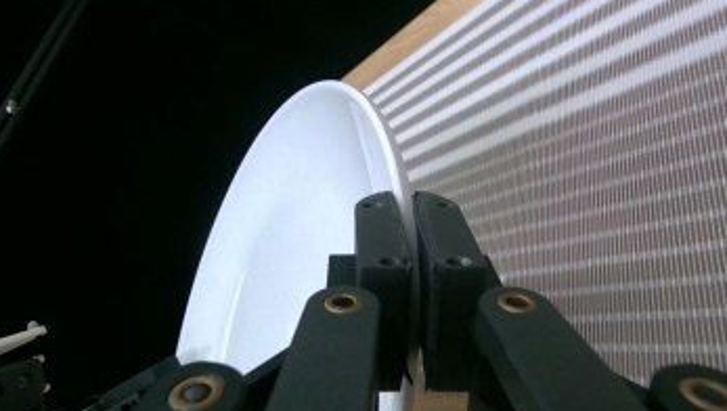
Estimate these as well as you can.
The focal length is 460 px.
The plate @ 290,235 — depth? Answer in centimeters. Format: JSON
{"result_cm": 21.3}

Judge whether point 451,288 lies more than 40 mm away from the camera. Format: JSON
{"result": true}

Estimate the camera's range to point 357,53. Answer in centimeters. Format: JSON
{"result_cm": 143.6}

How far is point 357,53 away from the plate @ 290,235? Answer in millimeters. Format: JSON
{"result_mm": 1319}

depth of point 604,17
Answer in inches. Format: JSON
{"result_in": 10.2}

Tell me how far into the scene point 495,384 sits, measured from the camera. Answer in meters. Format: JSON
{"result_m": 0.068}

